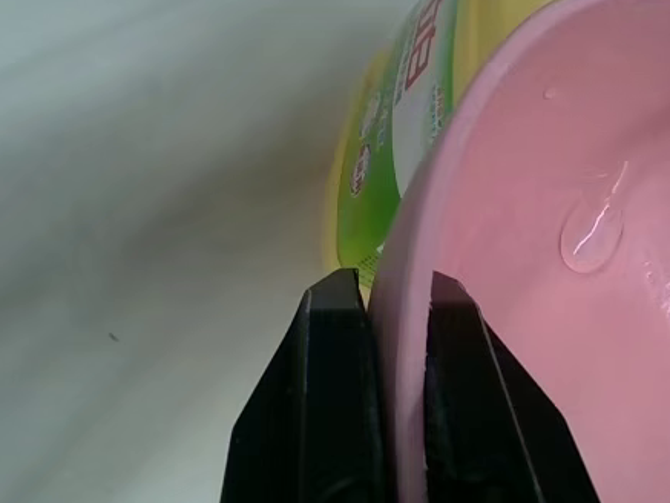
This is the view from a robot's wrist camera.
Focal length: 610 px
Operator: What's nearer the camera in this picture, the spot at pixel (316, 310) or the small wet drop at (589, 229)?
Robot: Of the spot at pixel (316, 310) and the small wet drop at (589, 229), the shallower in depth is the spot at pixel (316, 310).
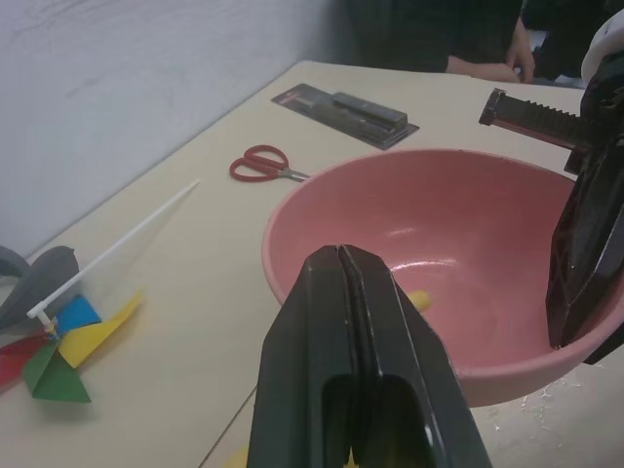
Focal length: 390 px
Operator: What's nearer the camera in this picture, the spot at pixel (203, 28) or the bowl at (429, 219)?
Robot: Of the spot at pixel (203, 28) and the bowl at (429, 219), the shallower in depth is the bowl at (429, 219).
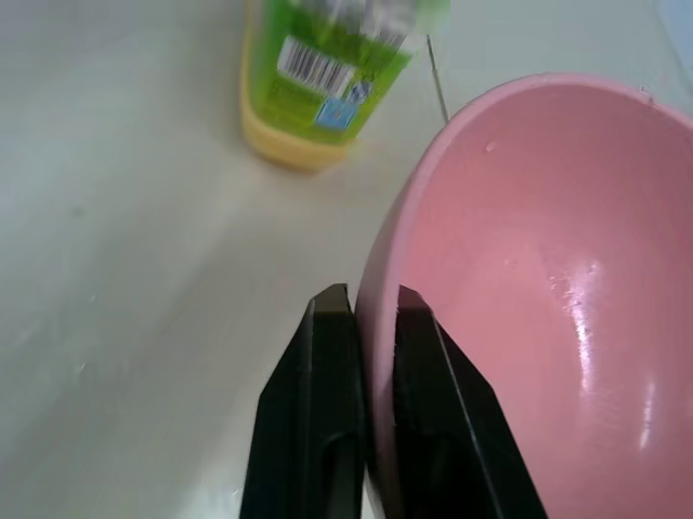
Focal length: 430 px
Operator: What's nearer the camera in this picture, the bowl at (541, 282) or the spot at pixel (326, 152)?
Robot: Of the bowl at (541, 282) and the spot at pixel (326, 152), the shallower in depth is the bowl at (541, 282).
